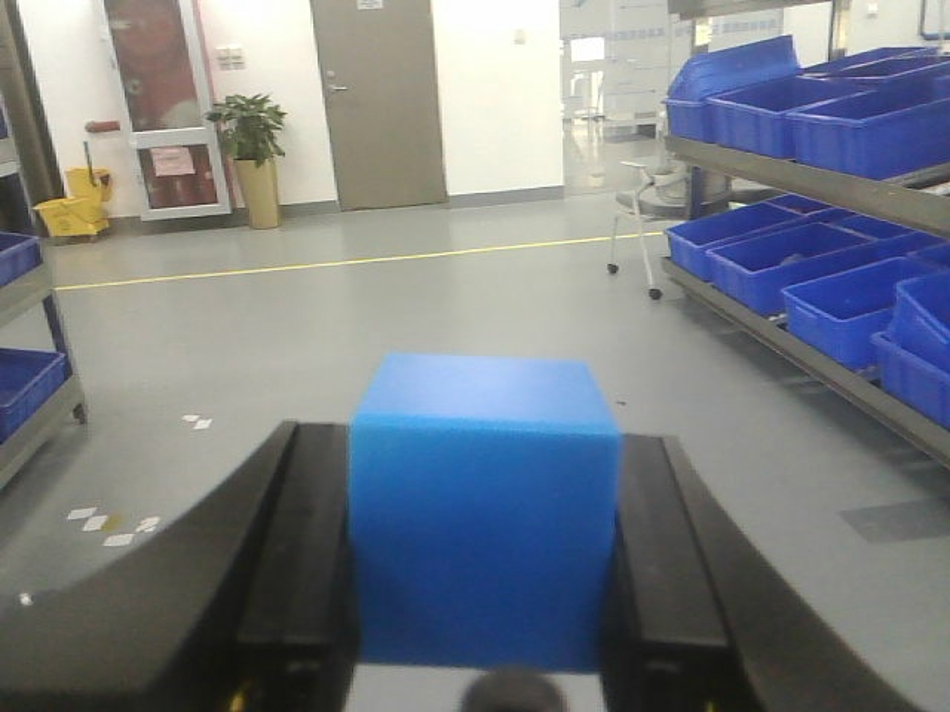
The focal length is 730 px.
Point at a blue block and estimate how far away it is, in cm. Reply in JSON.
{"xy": [486, 459], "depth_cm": 8.8}
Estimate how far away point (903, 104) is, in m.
2.071
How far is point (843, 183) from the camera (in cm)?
192.6
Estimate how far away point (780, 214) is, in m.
2.822
